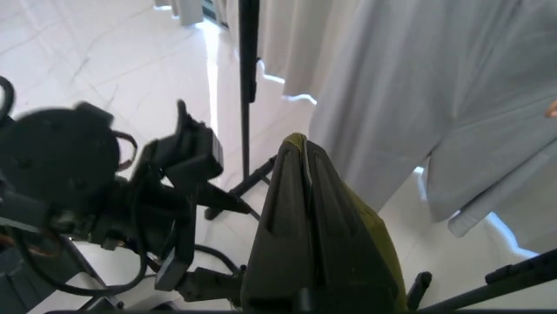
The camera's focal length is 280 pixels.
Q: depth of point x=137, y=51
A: 1613 mm
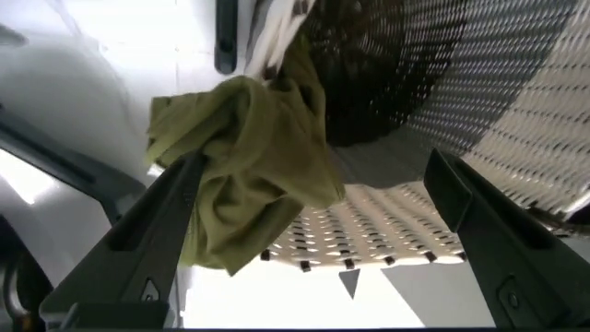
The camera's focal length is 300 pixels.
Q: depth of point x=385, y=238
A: 258 mm
